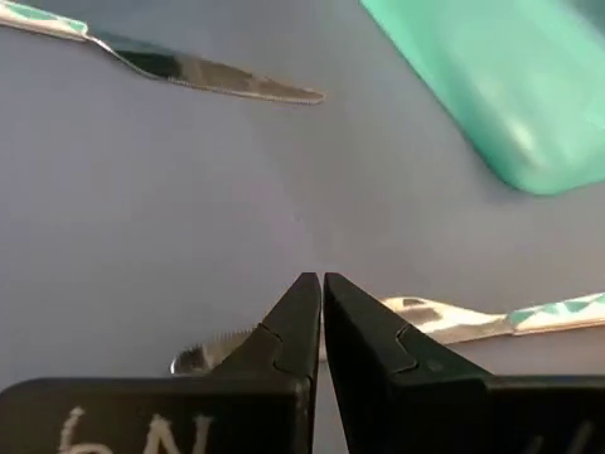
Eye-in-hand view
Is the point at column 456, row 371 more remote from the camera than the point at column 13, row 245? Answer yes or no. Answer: no
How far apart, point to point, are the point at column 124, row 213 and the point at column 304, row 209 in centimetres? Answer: I'd say 6.6 cm.
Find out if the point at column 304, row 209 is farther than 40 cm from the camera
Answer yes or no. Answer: no
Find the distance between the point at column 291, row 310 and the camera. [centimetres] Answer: About 8.2 cm.
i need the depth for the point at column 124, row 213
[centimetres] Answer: Looks like 14.3 cm.
